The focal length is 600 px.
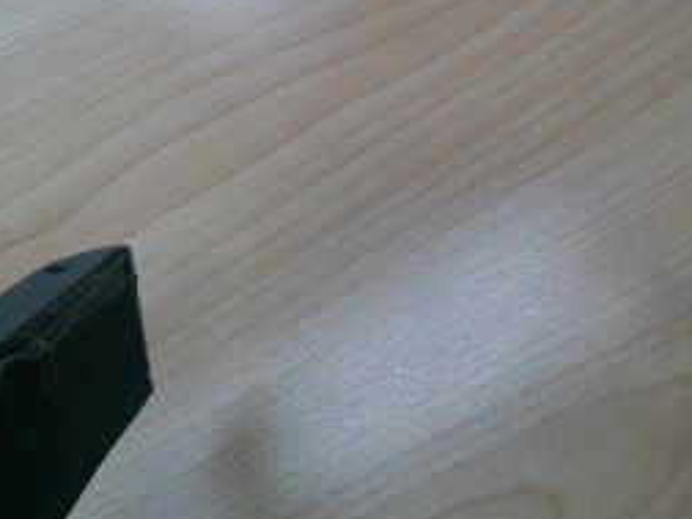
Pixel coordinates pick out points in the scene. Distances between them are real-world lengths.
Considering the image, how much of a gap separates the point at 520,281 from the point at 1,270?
0.385 ft

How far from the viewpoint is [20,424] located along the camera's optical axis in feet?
0.217

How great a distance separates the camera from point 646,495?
0.098 metres

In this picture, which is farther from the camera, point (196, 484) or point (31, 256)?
point (31, 256)

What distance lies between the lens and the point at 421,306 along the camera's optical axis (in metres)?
0.122

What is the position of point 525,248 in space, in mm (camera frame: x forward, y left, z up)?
(125, -39, 2)

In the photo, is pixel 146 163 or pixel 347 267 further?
pixel 146 163

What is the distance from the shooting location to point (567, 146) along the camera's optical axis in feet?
0.445

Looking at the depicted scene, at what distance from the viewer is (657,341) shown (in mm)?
110

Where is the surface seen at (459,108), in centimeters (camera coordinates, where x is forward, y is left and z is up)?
(14.6, -2.8, 3.7)

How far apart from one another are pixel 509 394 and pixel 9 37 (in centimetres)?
17.6

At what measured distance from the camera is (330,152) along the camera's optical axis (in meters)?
0.146

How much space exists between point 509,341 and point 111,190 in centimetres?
10.1

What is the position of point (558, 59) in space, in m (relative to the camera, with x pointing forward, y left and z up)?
(0.149, -0.054, 0.051)

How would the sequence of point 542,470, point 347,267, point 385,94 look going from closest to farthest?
point 542,470, point 347,267, point 385,94

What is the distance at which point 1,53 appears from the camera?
0.183 metres

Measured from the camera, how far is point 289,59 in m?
0.164

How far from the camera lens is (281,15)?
6.81 inches

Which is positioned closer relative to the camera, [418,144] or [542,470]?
[542,470]

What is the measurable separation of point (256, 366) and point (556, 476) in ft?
0.200

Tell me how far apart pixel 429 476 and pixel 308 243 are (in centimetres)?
5.6

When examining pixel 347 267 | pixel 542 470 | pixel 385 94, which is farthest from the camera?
pixel 385 94

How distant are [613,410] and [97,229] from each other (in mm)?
120
